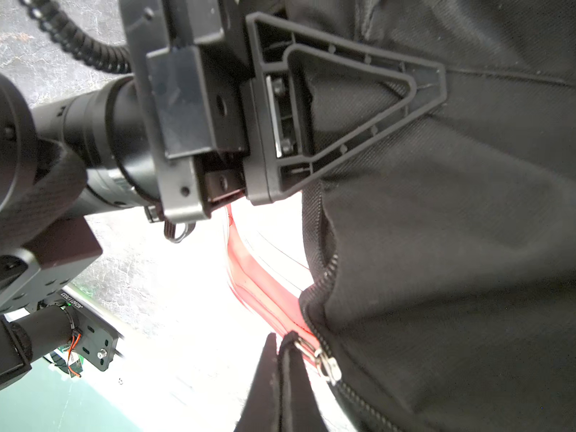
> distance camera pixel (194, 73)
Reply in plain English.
Close to 67 mm.
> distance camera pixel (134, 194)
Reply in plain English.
Close to 107 mm.
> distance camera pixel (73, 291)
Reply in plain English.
Close to 387 mm.
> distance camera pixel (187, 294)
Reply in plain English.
Close to 333 mm.
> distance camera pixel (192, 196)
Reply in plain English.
Close to 74 mm.
